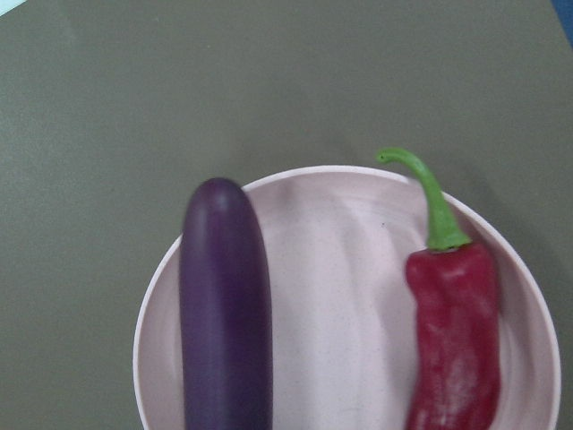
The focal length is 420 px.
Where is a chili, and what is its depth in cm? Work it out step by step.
Location: (452, 332)
Opposite edges: (412, 292), (498, 282)
Apparent span = √((498 - 412)² + (292 - 282)²) = 87 px
True span ≈ 4.0 cm
Distance = focal length × true span / apparent span = 420 × 4.0 / 87 = 19.3 cm
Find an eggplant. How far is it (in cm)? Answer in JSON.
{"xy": [226, 305], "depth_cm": 17.7}
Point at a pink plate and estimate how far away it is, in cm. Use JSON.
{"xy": [340, 296], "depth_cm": 21.7}
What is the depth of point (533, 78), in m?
0.204
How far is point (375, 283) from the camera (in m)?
0.214
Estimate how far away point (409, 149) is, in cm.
21.3
